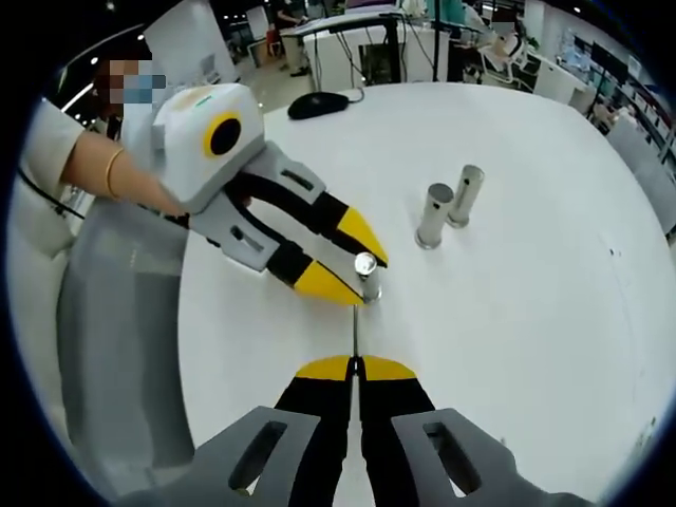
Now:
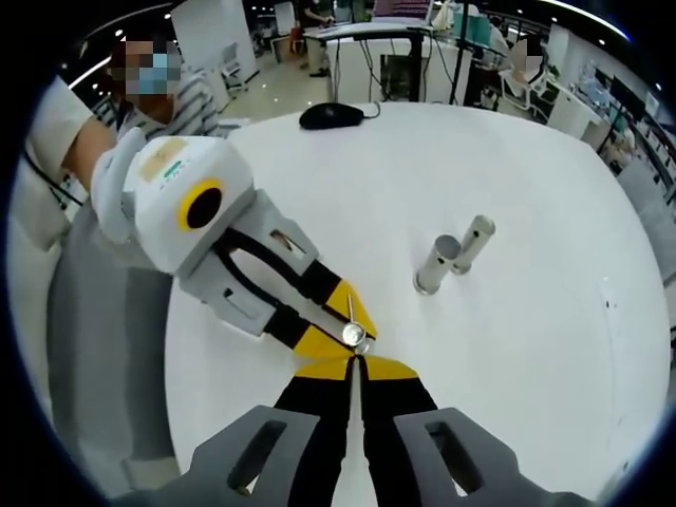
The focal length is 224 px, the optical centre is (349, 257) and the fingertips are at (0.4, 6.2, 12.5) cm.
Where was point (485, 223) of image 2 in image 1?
[474, 171]
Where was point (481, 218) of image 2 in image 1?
[469, 167]
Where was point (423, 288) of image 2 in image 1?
[424, 243]
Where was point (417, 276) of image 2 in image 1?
[418, 233]
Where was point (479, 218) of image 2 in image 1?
[467, 167]
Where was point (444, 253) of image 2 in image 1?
[438, 198]
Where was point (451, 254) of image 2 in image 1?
[445, 199]
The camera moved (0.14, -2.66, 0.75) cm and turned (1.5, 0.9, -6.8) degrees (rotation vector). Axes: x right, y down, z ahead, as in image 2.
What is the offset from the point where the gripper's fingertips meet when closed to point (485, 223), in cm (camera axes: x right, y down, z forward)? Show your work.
In image 1: (474, 171)
Lens distortion: too large to triangulate
Depth ≈ 14.6 cm
Right of the camera ≈ 10.3 cm
Down from the camera ≈ -2.6 cm
Offset = (right, down, depth) - fingertips = (10.3, -2.6, 14.6) - (0.4, 6.2, 12.5) = (9.9, -8.8, 2.1) cm
Would the fingertips close on that exact spot? no
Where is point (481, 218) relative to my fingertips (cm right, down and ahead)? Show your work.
In image 1: (469, 167)
Lens distortion: too large to triangulate
Depth ≈ 14.9 cm
Right of the camera ≈ 10.1 cm
Down from the camera ≈ -3.0 cm
Offset = (right, down, depth) - fingertips = (10.1, -3.0, 14.9) - (0.4, 6.2, 12.5) = (9.7, -9.2, 2.4) cm
Would the fingertips close on that exact spot? no
